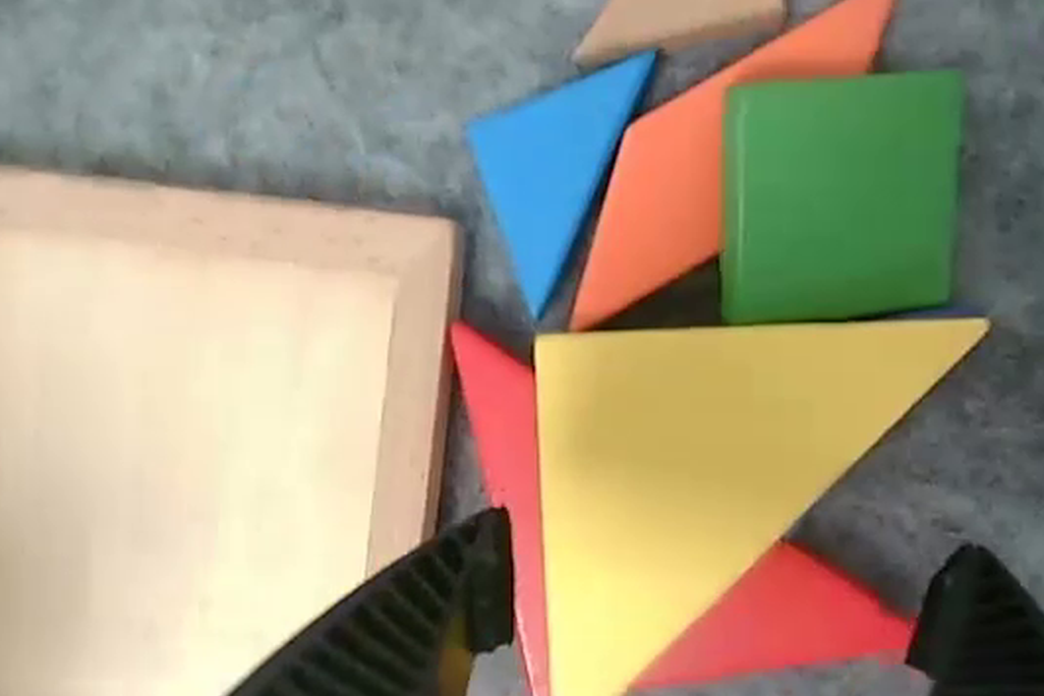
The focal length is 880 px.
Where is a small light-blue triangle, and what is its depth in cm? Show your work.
Location: (545, 150)
Endpoints: (468, 126), (600, 186)
Span in pixels = √((600 − 468)² + (186 − 126)²) = 145 px
True span ≈ 2.5 cm
Distance = focal length × true span / span in pixels = 880 × 2.5 / 145 = 15.2 cm
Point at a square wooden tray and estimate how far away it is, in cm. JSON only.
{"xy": [191, 382], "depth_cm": 16.8}
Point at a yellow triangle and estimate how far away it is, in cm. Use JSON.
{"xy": [689, 441], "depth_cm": 13.6}
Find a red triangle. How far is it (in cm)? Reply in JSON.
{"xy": [793, 612], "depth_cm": 14.7}
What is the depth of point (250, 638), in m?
0.174
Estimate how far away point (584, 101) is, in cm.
14.8
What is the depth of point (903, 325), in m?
0.132
